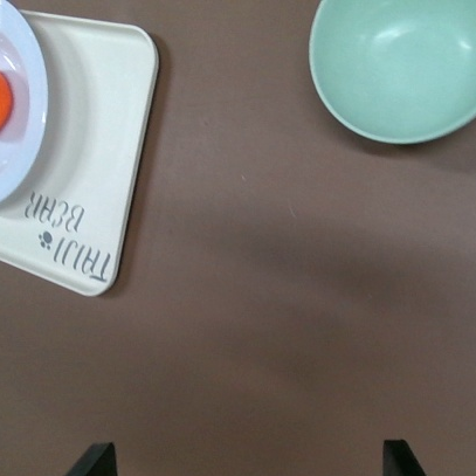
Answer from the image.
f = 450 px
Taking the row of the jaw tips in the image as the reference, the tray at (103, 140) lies above it.
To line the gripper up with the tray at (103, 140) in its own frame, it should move 17 cm left and 17 cm up.
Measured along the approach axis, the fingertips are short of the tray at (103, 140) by 32 cm.
